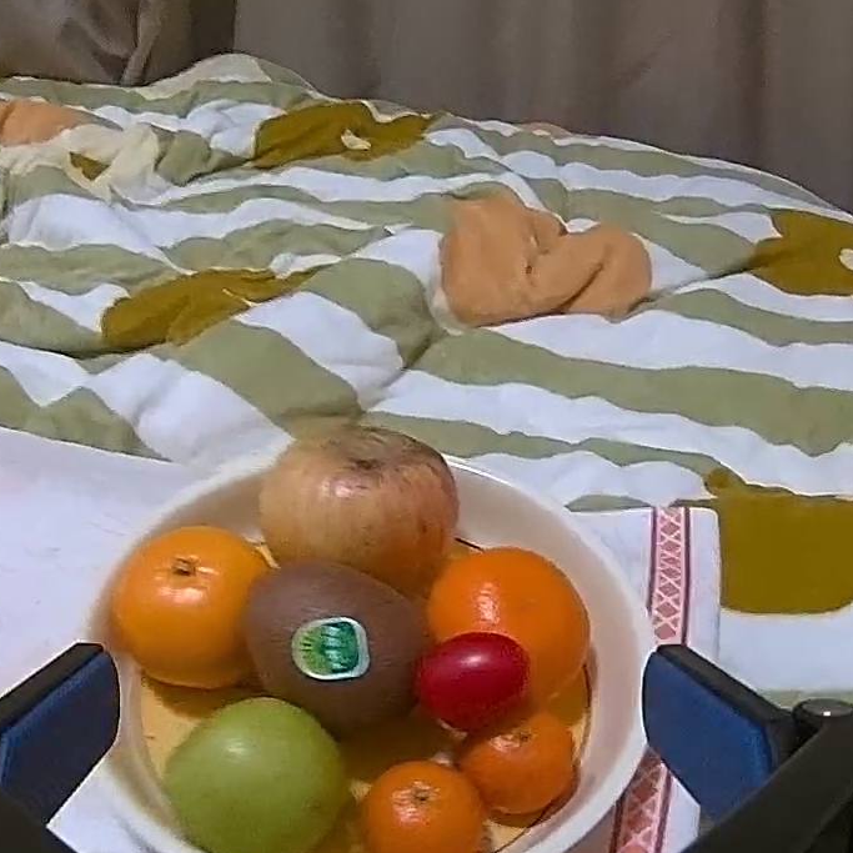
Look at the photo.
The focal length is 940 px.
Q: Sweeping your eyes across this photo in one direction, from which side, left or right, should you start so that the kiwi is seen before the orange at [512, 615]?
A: left
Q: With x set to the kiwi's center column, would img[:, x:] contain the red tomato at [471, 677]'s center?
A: yes
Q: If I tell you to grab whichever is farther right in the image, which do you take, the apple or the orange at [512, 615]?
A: the orange
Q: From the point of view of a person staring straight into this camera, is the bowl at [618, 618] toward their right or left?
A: left
